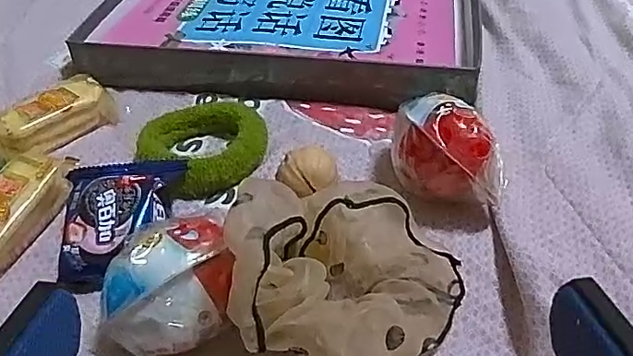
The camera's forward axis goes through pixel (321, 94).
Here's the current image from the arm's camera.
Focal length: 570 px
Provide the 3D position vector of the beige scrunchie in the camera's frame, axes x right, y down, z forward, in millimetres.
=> (13, 63, 219)
